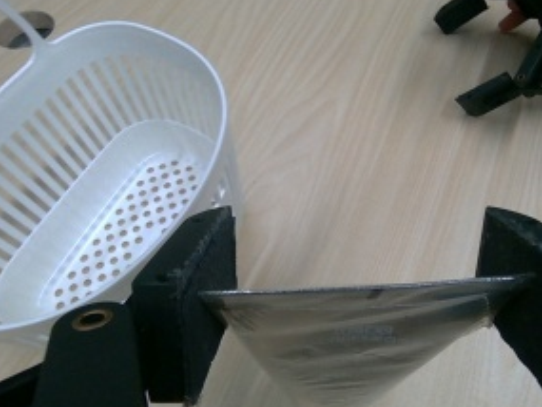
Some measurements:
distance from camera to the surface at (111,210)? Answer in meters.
0.288
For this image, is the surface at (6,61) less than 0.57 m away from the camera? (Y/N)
Y
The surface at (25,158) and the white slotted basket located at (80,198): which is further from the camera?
white slotted basket located at (80,198)
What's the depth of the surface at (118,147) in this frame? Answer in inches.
11.2
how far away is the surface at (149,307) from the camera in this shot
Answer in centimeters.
7.0
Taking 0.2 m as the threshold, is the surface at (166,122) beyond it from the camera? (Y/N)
Y
